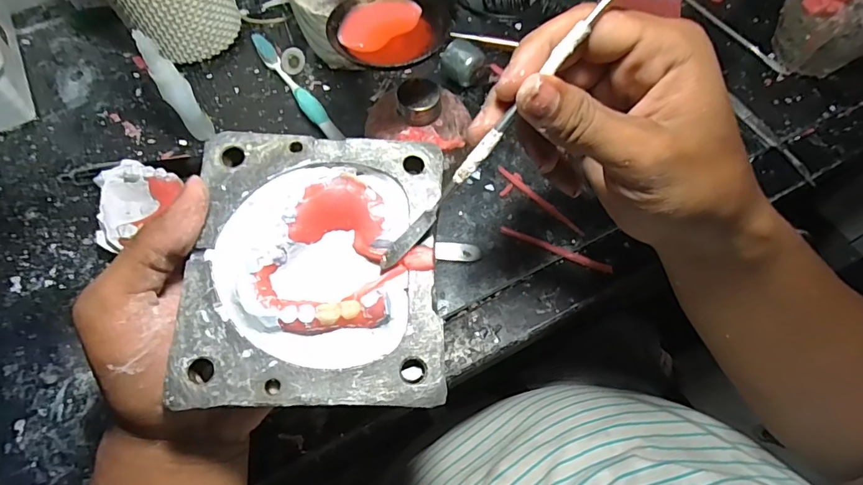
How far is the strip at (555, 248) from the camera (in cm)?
32.2
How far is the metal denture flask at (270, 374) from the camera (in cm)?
21.4
